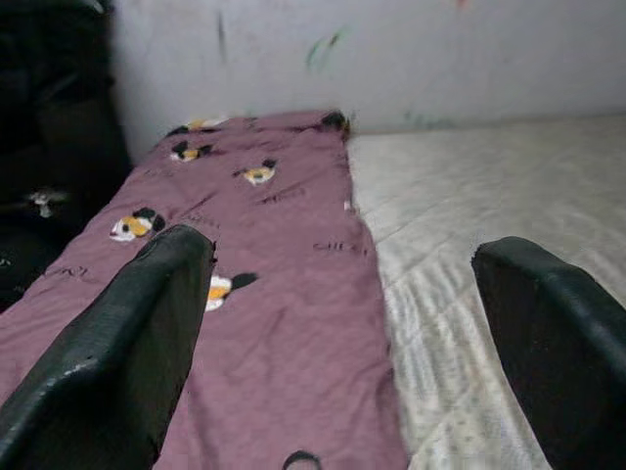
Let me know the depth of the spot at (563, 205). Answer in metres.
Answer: Looks like 0.826 m.
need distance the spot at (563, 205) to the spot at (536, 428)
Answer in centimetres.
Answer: It comes to 88.8 cm.
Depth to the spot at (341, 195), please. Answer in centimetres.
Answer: About 88.0 cm.
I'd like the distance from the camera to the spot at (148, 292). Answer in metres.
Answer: Maybe 0.067 m.
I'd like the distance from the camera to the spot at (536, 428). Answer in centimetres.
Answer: 7.8 cm.
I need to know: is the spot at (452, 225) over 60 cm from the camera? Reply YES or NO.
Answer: YES
